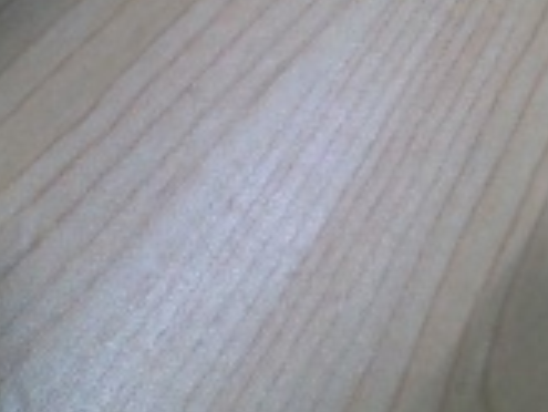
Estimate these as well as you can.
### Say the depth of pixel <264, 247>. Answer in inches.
5.2 in

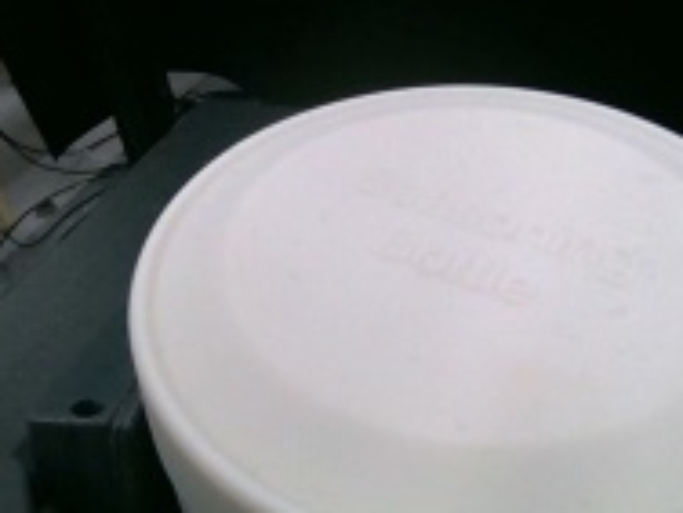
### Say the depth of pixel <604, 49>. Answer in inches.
44.3 in

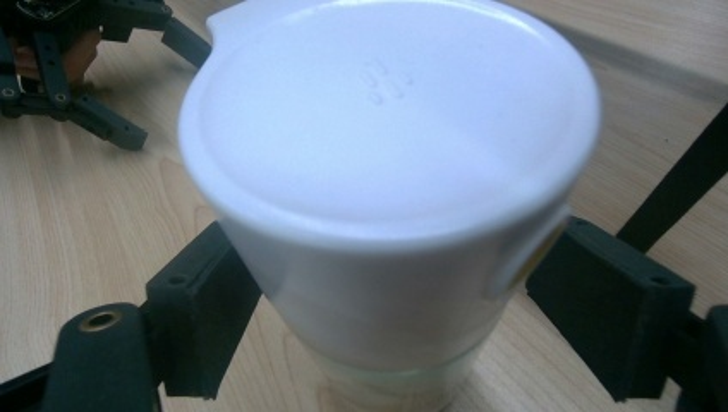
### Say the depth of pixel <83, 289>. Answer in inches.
7.1 in

